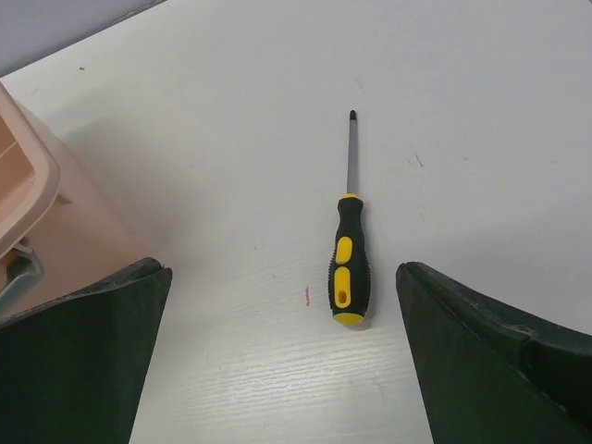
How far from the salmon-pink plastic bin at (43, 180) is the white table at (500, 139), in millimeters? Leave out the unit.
333

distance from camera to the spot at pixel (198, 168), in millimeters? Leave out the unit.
407

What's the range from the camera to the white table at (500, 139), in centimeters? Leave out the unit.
31.7

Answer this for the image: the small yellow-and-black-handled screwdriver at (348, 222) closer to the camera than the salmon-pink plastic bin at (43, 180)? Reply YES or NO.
NO.

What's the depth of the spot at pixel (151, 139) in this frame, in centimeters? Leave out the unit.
45.1

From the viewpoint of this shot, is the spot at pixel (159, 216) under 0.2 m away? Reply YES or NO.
NO.

